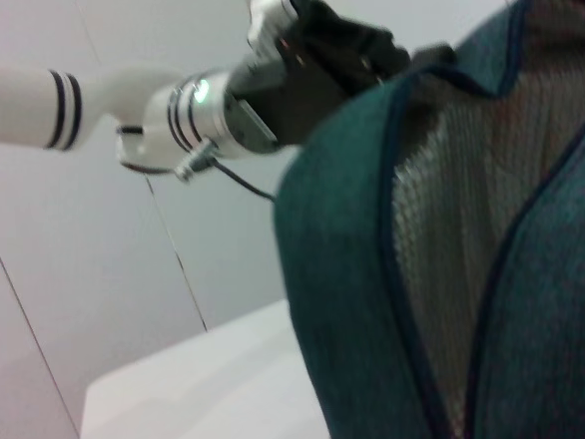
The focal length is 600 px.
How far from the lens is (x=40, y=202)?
1271 mm

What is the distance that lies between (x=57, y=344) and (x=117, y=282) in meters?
0.178

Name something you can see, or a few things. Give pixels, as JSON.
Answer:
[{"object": "bag", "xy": [353, 281]}]

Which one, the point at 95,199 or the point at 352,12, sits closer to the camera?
the point at 352,12

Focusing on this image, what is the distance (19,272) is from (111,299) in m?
0.191

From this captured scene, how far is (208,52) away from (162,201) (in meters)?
0.336

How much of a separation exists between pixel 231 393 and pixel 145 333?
2.843 feet

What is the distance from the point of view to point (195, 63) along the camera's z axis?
4.290 feet

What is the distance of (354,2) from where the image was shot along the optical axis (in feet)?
3.043

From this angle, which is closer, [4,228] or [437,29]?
[437,29]

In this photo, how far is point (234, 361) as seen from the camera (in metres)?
0.614

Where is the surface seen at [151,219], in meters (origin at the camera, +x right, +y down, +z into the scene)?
(-0.309, -0.001, 1.328)

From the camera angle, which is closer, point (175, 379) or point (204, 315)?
point (175, 379)

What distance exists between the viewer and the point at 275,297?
1.409 metres

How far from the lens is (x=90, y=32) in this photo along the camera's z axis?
1.254m

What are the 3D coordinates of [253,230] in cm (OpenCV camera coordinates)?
(-9.0, 2.6, 138.3)

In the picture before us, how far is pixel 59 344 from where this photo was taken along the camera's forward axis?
1.308 metres

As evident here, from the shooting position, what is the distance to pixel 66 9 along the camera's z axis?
1.240 m
